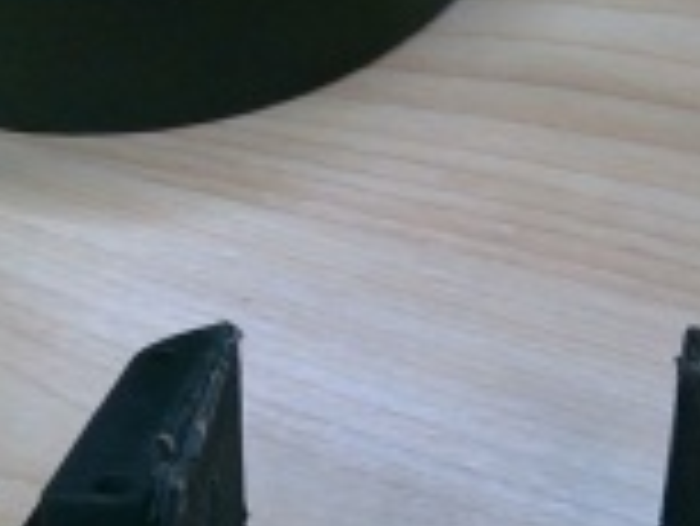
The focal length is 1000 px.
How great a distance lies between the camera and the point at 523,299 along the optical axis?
0.148 m

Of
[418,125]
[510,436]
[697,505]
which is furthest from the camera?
[418,125]

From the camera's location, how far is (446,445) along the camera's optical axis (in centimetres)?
13.3

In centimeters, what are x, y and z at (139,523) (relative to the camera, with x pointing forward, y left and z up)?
(6.8, 1.5, -1.8)

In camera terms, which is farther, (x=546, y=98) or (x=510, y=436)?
(x=546, y=98)

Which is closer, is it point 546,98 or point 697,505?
point 697,505

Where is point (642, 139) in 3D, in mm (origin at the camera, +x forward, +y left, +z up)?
(166, -48, 20)

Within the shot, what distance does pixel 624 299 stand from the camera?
5.77 inches

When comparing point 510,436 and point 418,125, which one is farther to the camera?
point 418,125

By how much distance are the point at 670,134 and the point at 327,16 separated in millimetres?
59

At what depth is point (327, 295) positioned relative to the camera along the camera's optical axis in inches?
5.89

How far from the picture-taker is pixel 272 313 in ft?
0.486

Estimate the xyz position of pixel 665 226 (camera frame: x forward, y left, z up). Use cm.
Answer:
(15.5, -4.9, 0.5)

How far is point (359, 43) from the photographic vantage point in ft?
0.569

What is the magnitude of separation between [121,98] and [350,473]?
0.074 m

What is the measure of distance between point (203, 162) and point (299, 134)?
0.017m

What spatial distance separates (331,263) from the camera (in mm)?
153

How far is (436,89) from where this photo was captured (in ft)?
0.574

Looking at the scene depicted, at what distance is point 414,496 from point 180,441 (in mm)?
58

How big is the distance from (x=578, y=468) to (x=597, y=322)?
0.079ft

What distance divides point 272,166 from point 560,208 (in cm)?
4.7

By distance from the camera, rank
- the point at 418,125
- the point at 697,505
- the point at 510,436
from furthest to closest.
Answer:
the point at 418,125, the point at 510,436, the point at 697,505

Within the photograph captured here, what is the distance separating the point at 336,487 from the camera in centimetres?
13.1
